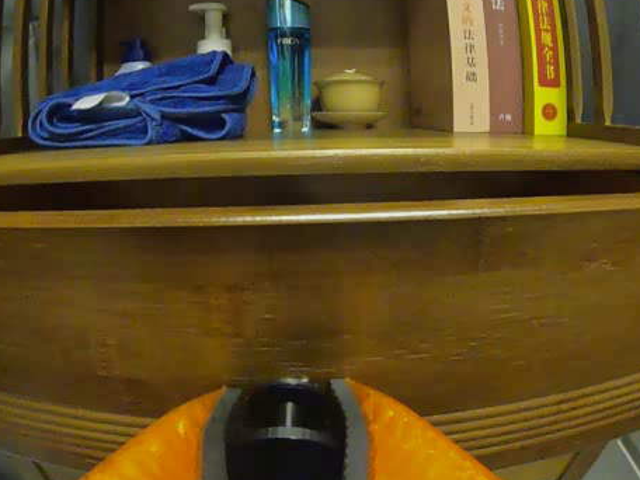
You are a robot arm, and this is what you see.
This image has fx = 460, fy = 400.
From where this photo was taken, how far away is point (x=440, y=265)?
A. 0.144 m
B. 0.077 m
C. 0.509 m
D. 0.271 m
A.

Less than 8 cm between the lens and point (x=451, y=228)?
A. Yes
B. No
B.

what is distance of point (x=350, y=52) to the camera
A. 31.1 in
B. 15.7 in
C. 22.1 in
C.

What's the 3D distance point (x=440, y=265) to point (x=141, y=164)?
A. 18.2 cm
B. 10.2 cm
A.

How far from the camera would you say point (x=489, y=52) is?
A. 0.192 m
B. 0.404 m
B.

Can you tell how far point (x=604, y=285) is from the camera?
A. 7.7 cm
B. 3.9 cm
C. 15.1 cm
C.

